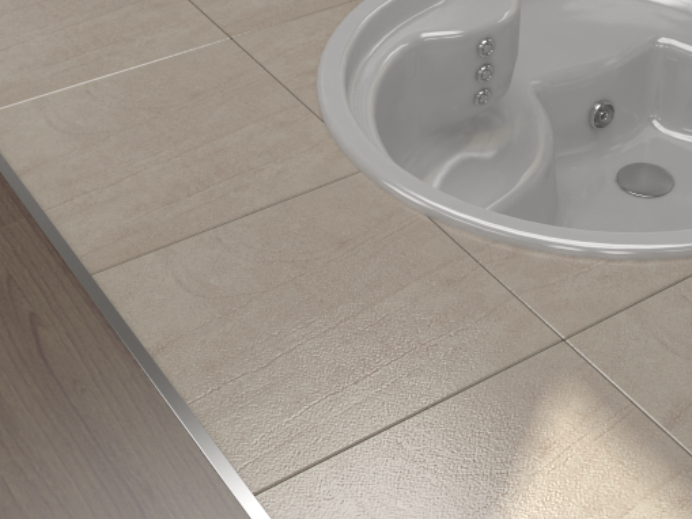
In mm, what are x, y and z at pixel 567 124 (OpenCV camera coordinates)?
(560, -343, 3025)

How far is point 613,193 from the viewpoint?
2.98m

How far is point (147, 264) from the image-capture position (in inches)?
72.2

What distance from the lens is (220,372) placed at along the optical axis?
5.42ft

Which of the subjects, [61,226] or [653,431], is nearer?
[653,431]

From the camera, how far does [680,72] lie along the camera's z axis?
3077 millimetres

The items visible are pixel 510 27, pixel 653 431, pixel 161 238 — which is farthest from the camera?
pixel 510 27

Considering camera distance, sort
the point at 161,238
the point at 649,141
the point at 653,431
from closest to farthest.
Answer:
1. the point at 653,431
2. the point at 161,238
3. the point at 649,141

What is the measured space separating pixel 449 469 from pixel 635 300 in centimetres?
42

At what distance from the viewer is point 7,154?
2066mm

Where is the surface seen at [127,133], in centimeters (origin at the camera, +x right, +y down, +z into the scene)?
(-37, -21, 210)

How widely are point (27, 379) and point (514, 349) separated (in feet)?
2.15

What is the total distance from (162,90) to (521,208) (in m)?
0.85

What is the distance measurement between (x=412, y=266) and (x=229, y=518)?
0.52m

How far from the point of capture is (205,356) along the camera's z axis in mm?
1677

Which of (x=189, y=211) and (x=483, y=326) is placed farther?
(x=189, y=211)

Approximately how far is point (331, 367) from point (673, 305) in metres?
0.51

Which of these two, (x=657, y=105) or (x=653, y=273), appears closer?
(x=653, y=273)

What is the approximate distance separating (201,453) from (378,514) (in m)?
0.25

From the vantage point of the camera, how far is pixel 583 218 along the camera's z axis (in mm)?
2906

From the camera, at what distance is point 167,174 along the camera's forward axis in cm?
201

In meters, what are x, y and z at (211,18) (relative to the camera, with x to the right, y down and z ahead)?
(-0.26, -0.47, 2.40)

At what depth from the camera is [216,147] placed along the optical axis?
81.2 inches
